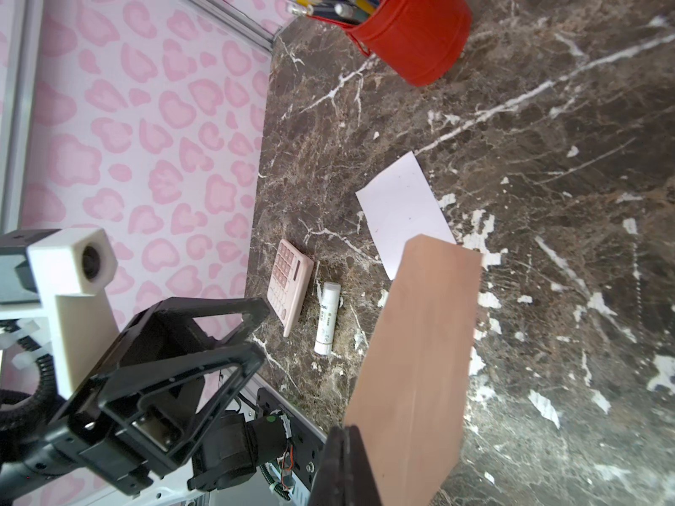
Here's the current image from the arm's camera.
In this image, the depth of pixel <198, 213> is roughly 67.8 centimeters.
In the comparison between pixel <85, 444> and pixel <39, 37>, the closer to the camera is pixel <85, 444>.
Between pixel <196, 307> and pixel <54, 57>, the object deeper in the scene is pixel <54, 57>.
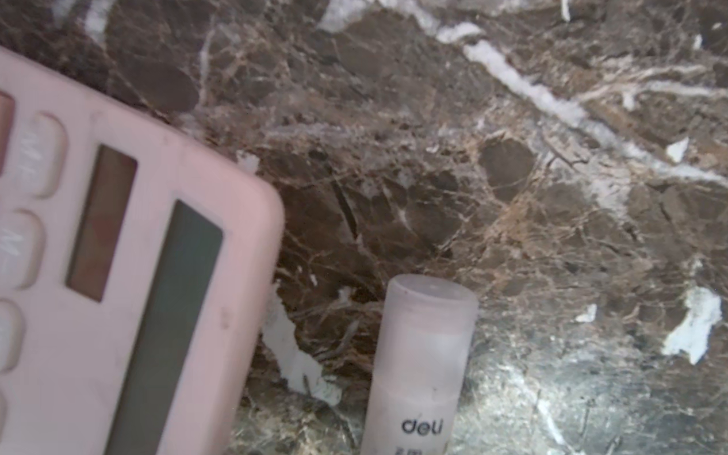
In this image, the depth of pixel <561, 409> is roughly 11.6 centimeters.
In the comparison between pixel <438, 421> and pixel <340, 208>, the closer to the camera is pixel <438, 421>.
Between pixel <357, 188> and pixel <412, 312>, the object deeper in the scene is pixel <357, 188>.
